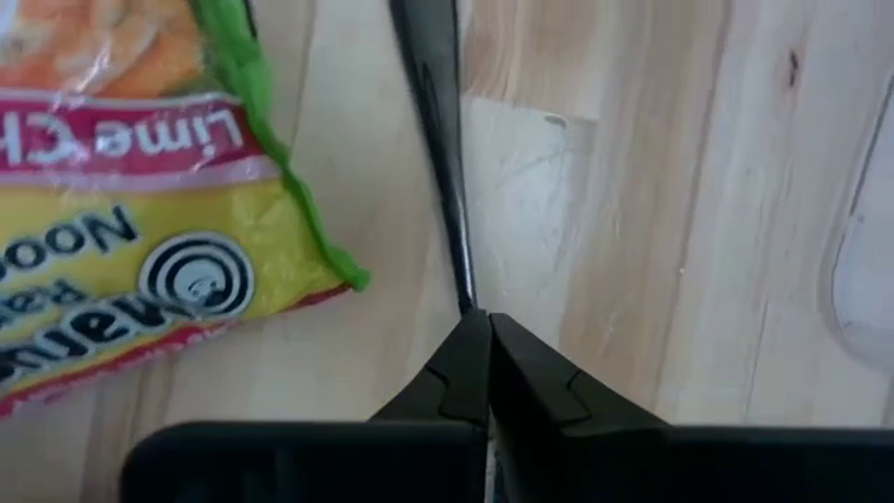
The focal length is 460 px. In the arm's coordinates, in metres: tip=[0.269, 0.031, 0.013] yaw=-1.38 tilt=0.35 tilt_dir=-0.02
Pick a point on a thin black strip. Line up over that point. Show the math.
Thin black strip: pixel (464, 285)
Where the gripper would land: (474, 312)
Gap right in the image ~ -0.002 m
Gap up in the image ~ 0.009 m
Image right, in the arm's axes = (cos(yaw), sin(yaw)) = (cos(-1.38), sin(-1.38)) = (0.190, -0.982)
Image up, in the arm's axes = (-sin(yaw), cos(yaw)) = (0.982, 0.190)
Move = gap right * image right + gap up * image up = -0.002 * (0.190, -0.982) + 0.009 * (0.982, 0.190) = (0.008, 0.004) m
Goal = tip + move = (0.269, 0.031) + (0.008, 0.004) = (0.277, 0.035) m
Distance to move = sqrt(0.008**2 + 0.004**2) = 0.009 m
Lined up to begin with (within 0.02 m)? 0.009 < 0.02, so yes
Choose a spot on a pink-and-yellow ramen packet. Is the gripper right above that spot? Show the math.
Pink-and-yellow ramen packet: pixel (126, 210)
Where the gripper would land: (474, 312)
Gap right in the image ~ -0.078 m
Gap up in the image ~ 0.027 m
Image right, in the arm's axes = (cos(yaw), sin(yaw)) = (cos(-1.38), sin(-1.38)) = (0.190, -0.982)
Image up, in the arm's axes = (-sin(yaw), cos(yaw)) = (0.982, 0.190)
Move = gap right * image right + gap up * image up = -0.078 * (0.190, -0.982) + 0.027 * (0.982, 0.190) = (0.012, 0.082) m
Goal = tip + move = (0.269, 0.031) + (0.012, 0.082) = (0.281, 0.113) m
Distance to move = sqrt(0.012**2 + 0.082**2) = 0.083 m
Lined up (within 0.02 m)? 0.083 >= 0.02, so no
